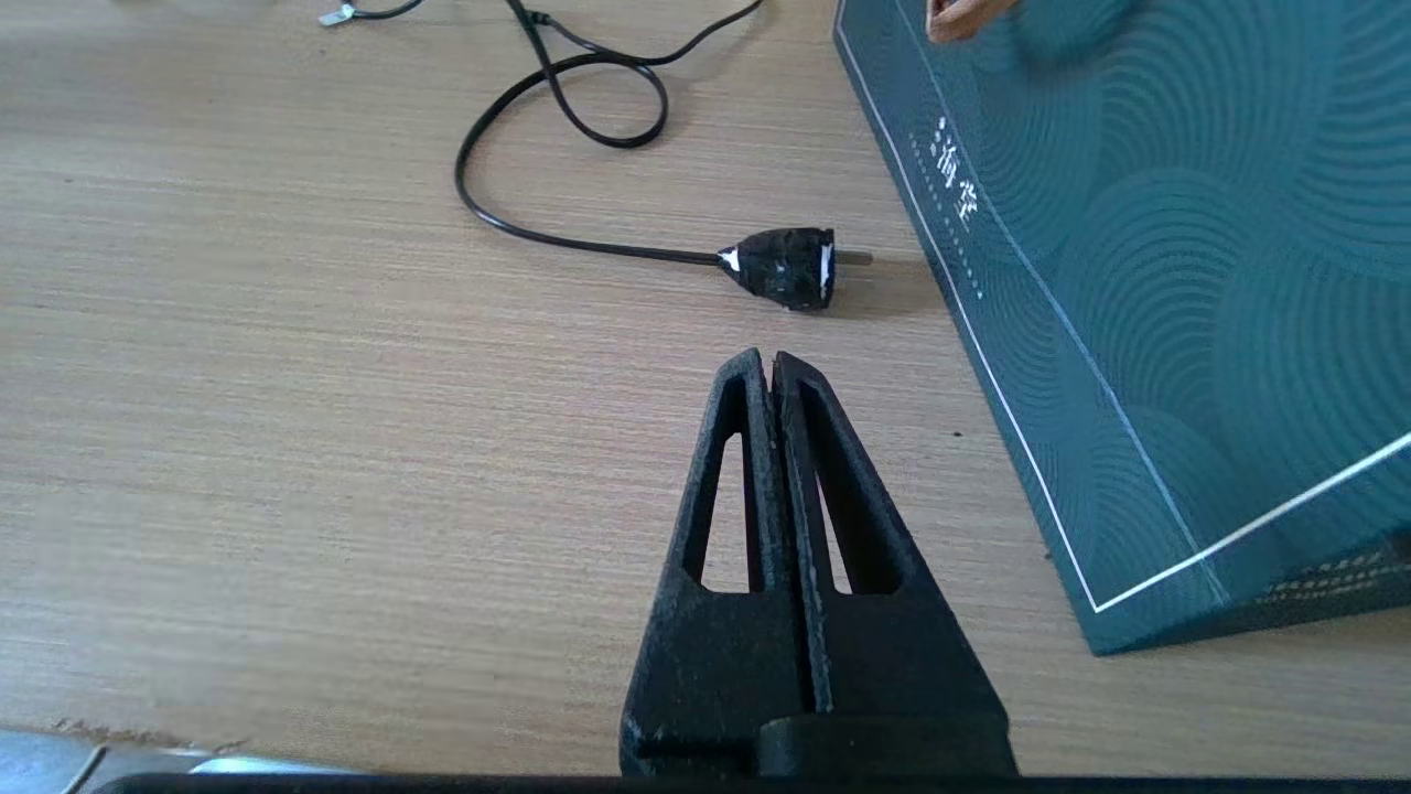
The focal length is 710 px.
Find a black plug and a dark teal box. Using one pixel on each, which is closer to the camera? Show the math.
Black plug: pixel (781, 263), depth ≈ 25.7 cm
Dark teal box: pixel (1149, 150), depth ≈ 15.8 cm
Comparison: 15.8 < 25.7
Closer to the camera: dark teal box
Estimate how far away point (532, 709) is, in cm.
19.6
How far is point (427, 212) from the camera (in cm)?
29.7
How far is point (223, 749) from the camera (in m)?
0.191
